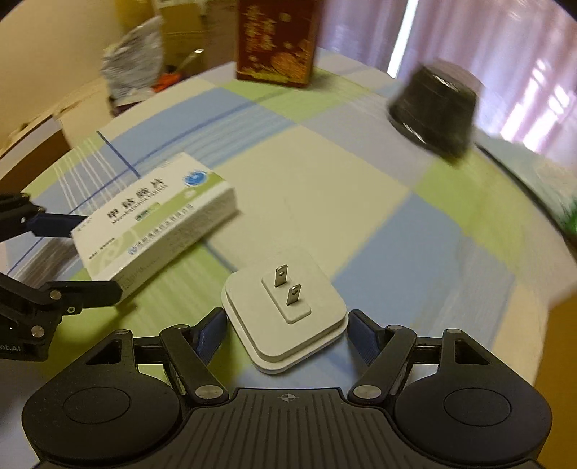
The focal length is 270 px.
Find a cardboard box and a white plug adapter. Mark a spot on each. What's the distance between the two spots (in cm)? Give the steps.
Cardboard box: at (171, 207), depth: about 16.8 cm
White plug adapter: at (285, 310), depth: about 12.5 cm
Offset across the image: about 9.5 cm
Depth offset = 16.8 - 12.5 = 4.3 cm
Straight-line distance = sqrt(offset across the image^2 + depth offset^2) = sqrt(9.5^2 + 4.3^2) = 10.4 cm
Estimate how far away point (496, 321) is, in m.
0.166
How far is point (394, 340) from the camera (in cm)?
8.6
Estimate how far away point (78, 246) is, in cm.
14.8
